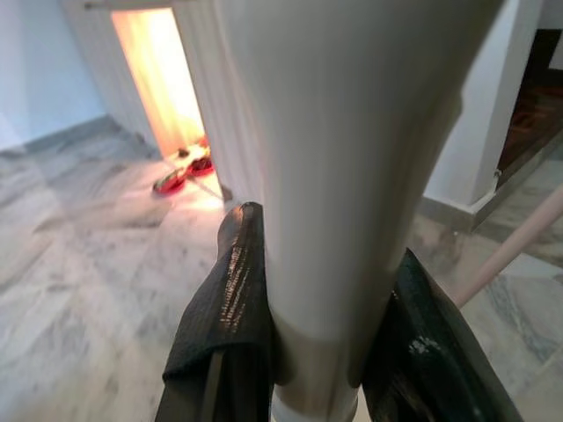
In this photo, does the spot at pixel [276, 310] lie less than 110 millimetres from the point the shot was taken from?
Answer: Yes.
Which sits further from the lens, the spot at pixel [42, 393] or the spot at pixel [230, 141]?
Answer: That would be the spot at pixel [230, 141].
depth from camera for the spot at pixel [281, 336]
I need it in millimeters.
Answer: It's about 64 millimetres away.
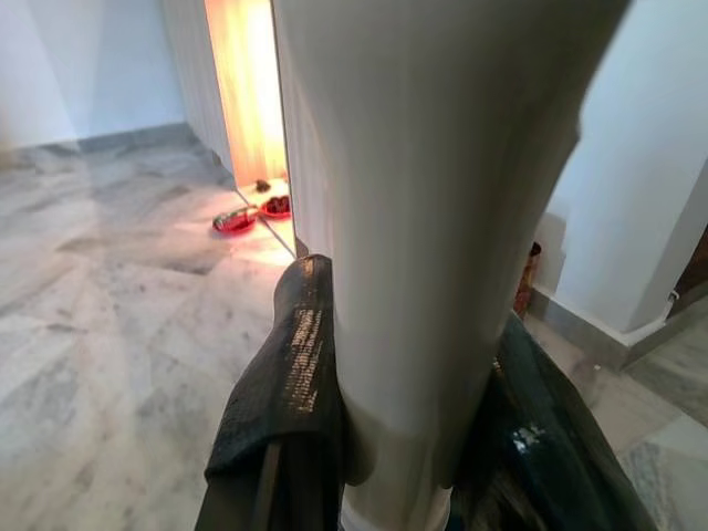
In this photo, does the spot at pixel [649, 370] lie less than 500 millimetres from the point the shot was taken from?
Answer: No.
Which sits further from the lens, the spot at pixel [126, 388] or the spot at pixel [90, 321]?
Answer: That would be the spot at pixel [90, 321].
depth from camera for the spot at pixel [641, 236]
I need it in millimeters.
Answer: It's about 890 millimetres away.
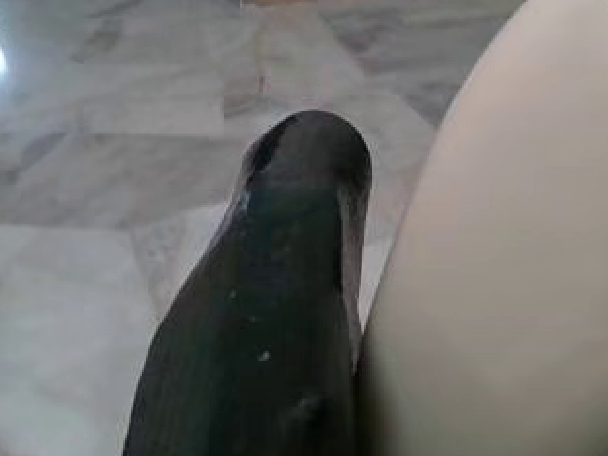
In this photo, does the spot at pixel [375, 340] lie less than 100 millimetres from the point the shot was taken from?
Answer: Yes.
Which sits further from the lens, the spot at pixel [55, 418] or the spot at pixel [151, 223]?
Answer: That would be the spot at pixel [151, 223].
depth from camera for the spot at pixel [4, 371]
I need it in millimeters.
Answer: It's about 1110 millimetres away.
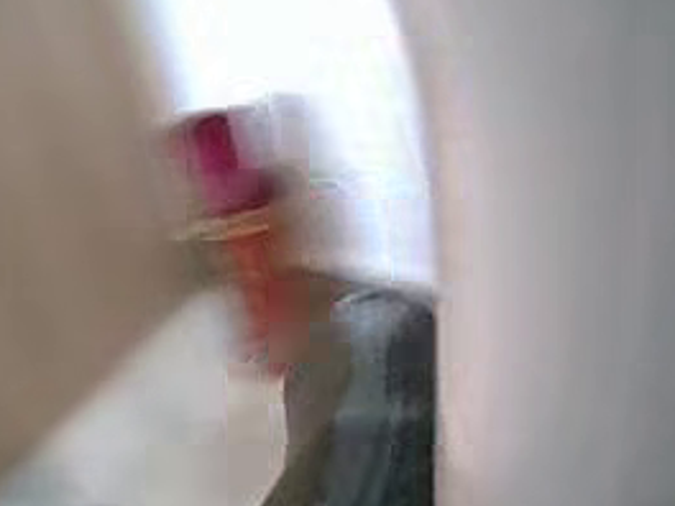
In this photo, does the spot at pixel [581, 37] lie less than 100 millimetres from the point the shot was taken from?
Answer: Yes.
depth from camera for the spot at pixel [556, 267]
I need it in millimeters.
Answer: It's about 51 millimetres away.
